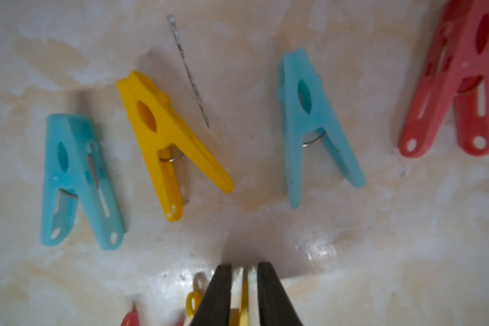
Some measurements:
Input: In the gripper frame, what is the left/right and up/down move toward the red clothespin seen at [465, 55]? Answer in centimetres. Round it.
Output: The gripper should go 8 centimetres right and 9 centimetres up.
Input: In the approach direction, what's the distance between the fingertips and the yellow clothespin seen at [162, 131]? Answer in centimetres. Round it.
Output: It's 1 centimetre.
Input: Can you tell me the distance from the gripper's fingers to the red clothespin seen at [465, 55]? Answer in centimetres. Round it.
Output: Around 12 centimetres, I'd say.
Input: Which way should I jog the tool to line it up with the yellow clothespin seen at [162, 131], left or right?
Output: Hmm, left.
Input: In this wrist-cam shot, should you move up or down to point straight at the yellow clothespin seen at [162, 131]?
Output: The gripper should go up.
